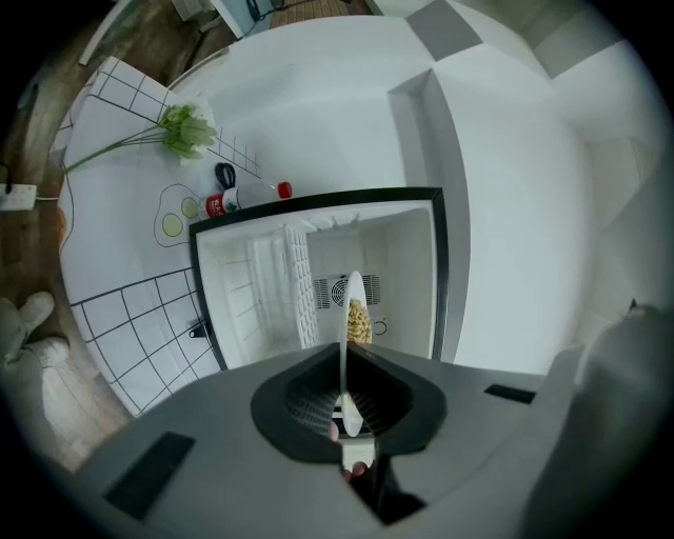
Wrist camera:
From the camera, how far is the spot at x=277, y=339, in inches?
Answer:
18.5 in
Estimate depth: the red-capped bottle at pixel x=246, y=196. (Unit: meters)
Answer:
0.264 m
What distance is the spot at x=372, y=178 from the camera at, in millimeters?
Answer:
517 mm
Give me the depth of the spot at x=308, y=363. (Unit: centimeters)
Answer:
7.8 cm
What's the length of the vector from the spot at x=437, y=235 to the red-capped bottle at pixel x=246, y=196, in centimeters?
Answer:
33.8 cm
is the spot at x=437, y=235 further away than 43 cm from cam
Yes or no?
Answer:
no
